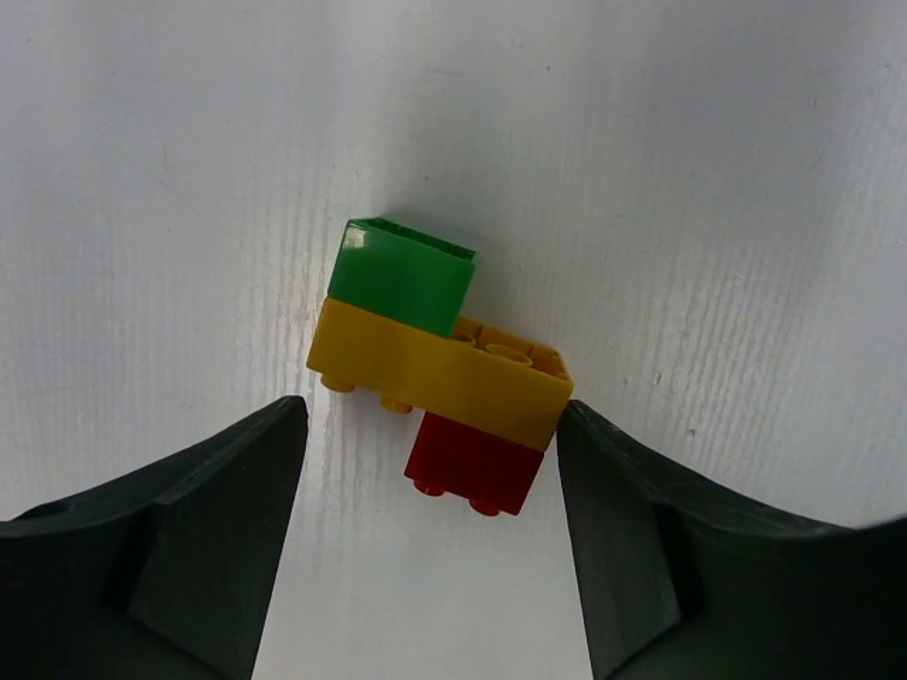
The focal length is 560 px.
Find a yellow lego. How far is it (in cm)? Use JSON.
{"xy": [486, 378], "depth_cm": 13.4}
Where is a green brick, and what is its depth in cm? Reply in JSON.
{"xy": [398, 272], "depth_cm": 13.0}
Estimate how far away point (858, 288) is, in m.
0.15
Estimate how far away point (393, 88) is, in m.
0.15
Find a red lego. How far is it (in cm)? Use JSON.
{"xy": [458, 459], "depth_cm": 14.1}
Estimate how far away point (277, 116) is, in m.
0.15
